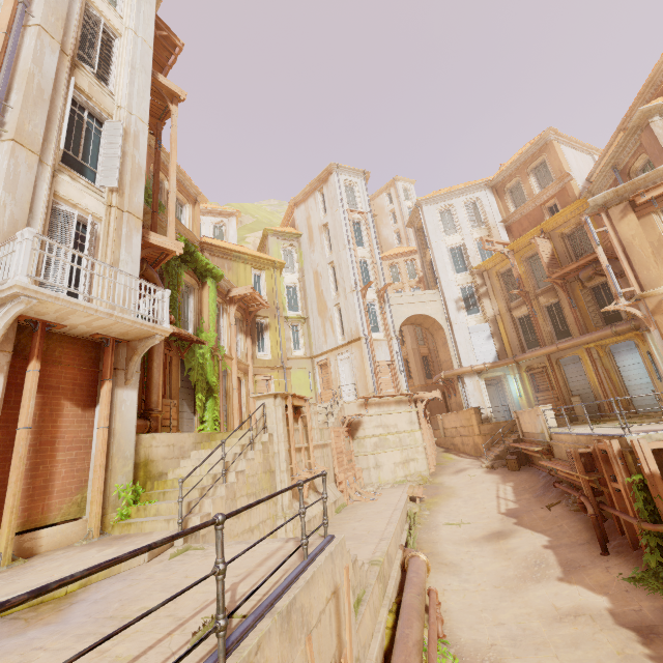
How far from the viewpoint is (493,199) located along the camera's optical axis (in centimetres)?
2891

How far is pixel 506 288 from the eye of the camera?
25984 mm

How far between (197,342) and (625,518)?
595 inches

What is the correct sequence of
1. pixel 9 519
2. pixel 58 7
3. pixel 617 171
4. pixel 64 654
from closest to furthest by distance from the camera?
pixel 64 654 < pixel 9 519 < pixel 58 7 < pixel 617 171

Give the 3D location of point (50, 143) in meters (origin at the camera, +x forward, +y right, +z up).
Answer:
(8.16, -6.92, 4.63)

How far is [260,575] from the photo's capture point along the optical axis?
4145 millimetres

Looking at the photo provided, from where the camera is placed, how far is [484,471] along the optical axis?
18469 mm

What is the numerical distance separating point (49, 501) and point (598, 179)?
88.4 feet

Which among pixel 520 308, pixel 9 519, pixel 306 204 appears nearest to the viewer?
pixel 9 519

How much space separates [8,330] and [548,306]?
89.3 feet

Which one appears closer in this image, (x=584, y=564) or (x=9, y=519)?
(x=9, y=519)

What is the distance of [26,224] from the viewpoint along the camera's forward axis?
7.24m

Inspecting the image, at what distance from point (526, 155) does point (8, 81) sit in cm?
3072

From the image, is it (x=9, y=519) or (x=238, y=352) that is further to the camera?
(x=238, y=352)

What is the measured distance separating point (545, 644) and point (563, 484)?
329 inches

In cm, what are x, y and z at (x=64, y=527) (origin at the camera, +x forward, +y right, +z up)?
(665, -535, -394)

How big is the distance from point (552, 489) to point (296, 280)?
23701 millimetres

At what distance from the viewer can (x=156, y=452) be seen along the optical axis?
29.4ft

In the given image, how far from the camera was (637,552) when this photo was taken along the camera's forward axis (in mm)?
8555

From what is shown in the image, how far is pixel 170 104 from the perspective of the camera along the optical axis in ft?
45.2

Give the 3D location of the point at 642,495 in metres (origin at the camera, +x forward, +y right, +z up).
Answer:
(8.08, 7.59, -4.00)

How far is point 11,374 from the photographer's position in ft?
21.3
